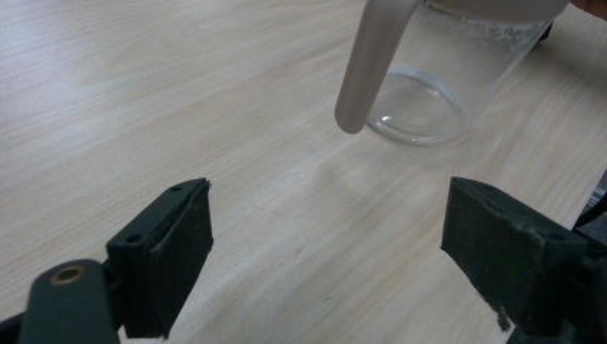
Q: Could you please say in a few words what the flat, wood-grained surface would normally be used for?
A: Putting things on
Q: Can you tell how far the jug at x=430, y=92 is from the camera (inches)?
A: It's 6.2 inches away.
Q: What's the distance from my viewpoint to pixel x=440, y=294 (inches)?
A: About 5.3 inches from the camera.
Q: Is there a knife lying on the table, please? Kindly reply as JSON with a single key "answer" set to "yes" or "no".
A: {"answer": "no"}
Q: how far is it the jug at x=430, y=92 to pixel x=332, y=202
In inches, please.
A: Just about 2.9 inches.
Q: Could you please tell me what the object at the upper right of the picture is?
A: It is a clear jug with a greyish handle.
